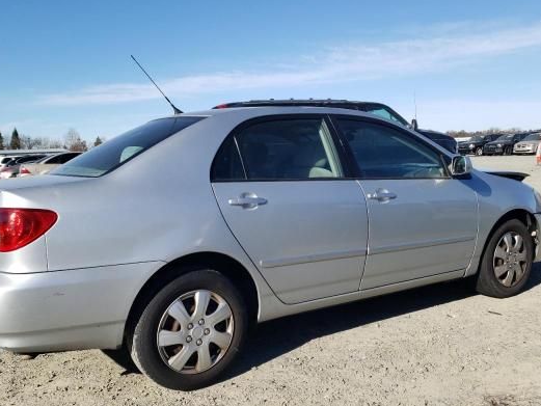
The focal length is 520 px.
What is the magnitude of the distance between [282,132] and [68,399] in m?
2.05

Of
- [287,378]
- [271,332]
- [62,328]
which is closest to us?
[62,328]

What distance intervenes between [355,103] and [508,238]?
15.4ft

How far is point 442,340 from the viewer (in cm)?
356

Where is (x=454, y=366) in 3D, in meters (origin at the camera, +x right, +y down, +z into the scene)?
(1.11, 0.99, 3.15)

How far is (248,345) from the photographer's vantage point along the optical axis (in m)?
3.53

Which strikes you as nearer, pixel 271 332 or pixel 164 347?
pixel 164 347

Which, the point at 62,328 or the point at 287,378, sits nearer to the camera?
the point at 62,328

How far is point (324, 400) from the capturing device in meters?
2.76

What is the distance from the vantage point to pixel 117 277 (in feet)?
8.47

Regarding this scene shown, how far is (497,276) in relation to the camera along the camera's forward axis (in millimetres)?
4396

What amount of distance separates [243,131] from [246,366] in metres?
1.46

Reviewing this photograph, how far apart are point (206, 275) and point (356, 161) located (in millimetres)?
1408

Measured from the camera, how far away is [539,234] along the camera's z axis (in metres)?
4.70

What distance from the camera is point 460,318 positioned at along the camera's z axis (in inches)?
157

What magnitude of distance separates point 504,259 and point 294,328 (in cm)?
193

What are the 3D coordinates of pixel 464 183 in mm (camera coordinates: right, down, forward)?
(1539, -156, 4177)

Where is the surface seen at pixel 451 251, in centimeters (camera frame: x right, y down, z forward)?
(138, 38, 402)

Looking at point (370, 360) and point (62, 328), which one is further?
point (370, 360)

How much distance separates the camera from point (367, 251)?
137 inches

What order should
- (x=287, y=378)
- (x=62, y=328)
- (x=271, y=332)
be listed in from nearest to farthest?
(x=62, y=328), (x=287, y=378), (x=271, y=332)

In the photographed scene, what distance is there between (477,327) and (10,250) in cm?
314

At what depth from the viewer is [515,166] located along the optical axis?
2213cm
